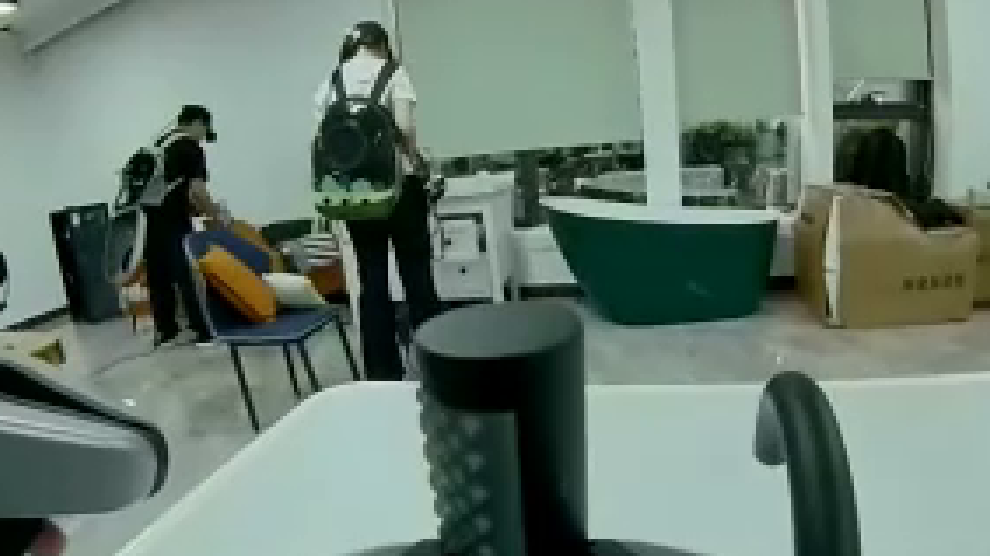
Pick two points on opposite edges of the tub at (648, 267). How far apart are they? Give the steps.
Actual size ≈ 102.3 cm
Edge pixels: (564, 257), (767, 272)
Apparent size = √((767 − 564)² + (272 − 257)²) = 204 px
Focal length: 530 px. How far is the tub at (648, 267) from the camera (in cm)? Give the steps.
Depth = focal length × actual size ÷ apparent size = 530 × 102.3 ÷ 204 = 265.8 cm
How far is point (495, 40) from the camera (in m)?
3.037
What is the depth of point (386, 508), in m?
0.766
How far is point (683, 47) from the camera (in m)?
2.903
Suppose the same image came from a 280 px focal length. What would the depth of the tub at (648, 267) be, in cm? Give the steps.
Depth = focal length × actual size ÷ apparent size = 280 × 102.3 ÷ 204 = 140.4 cm
